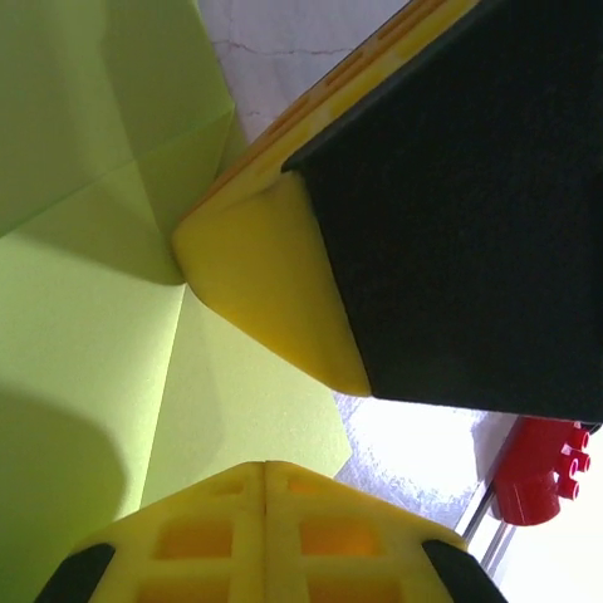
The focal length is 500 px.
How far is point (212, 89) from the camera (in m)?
0.091
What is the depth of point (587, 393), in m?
0.062
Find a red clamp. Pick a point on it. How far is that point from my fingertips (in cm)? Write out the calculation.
Where the fingertips would meet: at (264, 489), depth ≈ 9.3 cm
Red clamp: at (539, 465), depth ≈ 20.9 cm
Forward = object depth - fingertip depth = 20.9 - 9.3 = 11.6 cm
Right of the fingertips ≈ 11.9 cm
Down from the fingertips ≈ 3.4 cm
Distance = √(forward² + right² + down²) = √(11.6² + 11.9² + 3.4²) = 17.0 cm
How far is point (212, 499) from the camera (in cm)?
7.5
